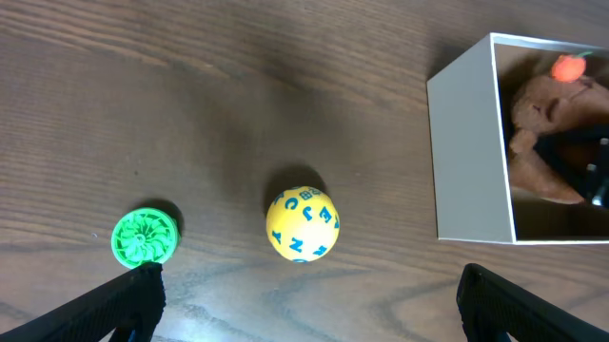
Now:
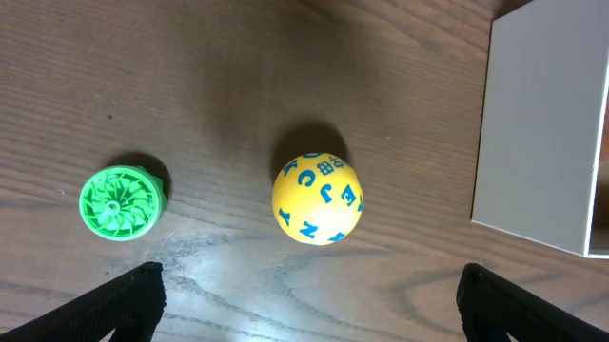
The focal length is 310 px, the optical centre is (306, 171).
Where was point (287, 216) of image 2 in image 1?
[279, 235]
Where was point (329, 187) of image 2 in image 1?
[309, 208]
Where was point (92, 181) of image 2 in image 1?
[123, 221]
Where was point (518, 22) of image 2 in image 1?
[442, 81]
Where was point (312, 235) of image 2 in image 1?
[299, 249]
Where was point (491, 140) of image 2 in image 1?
[441, 169]
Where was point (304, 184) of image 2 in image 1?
[290, 208]
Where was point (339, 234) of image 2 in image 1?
[321, 247]
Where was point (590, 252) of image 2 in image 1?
[517, 240]
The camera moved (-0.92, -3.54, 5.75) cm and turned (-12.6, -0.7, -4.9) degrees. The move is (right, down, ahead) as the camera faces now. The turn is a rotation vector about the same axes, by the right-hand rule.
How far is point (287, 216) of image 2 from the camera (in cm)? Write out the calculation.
In image 1: (279, 235)
Lens distortion: small
With the camera's turn undone = (279, 235) rotated by (12.6, 0.7, 4.9) degrees = (281, 164)
Parallax in y = 164 - 216 = -52 px
Pixels from centre = 164 - 171 = -7 px
Depth = (focal length * move down - pixels from centre * move ahead) / parallax = (310 * (-3.54) - (-7) * 5.75) / (-52) = (-1097.4 - (-40.25)) / (-52) = -1057.15 / (-52) = 20.3 cm
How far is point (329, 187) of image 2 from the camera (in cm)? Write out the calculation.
In image 1: (309, 208)
Lens distortion: small
With the camera's turn undone = (309, 208) rotated by (12.6, 0.7, 4.9) degrees = (313, 140)
Parallax in y = 140 - 187 = -47 px
Pixels from centre = 140 - 171 = -31 px
Depth = (focal length * move down - pixels from centre * move ahead) / parallax = (310 * (-3.54) - (-31) * 5.75) / (-47) = (-1097.4 - (-178.25)) / (-47) = -919.15 / (-47) = 19.6 cm
